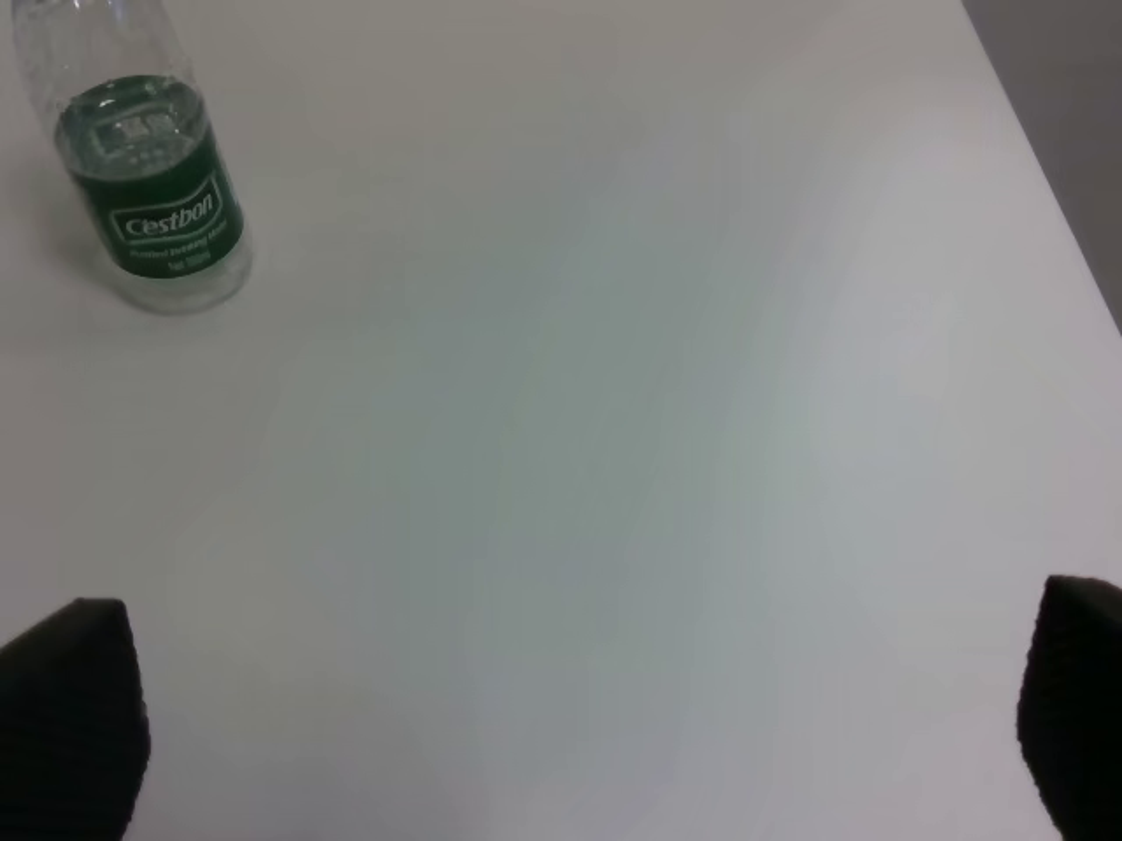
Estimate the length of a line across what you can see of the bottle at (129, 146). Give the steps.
True size ≈ 4.8 cm
Endpoints: (69, 170), (208, 116)
Size in the image = √((208 − 69)² + (170 − 116)²) = 149 px
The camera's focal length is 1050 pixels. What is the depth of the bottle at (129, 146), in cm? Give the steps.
Distance from the camera = focal length × true size ÷ size in the image = 1050 × 4.8 ÷ 149 = 33.8 cm
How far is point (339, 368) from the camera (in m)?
0.412
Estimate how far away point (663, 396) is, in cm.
40.7
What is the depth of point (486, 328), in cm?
42.6
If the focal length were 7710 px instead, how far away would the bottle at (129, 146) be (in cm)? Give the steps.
Distance from the camera = focal length × true size ÷ size in the image = 7710 × 4.8 ÷ 149 = 248.4 cm
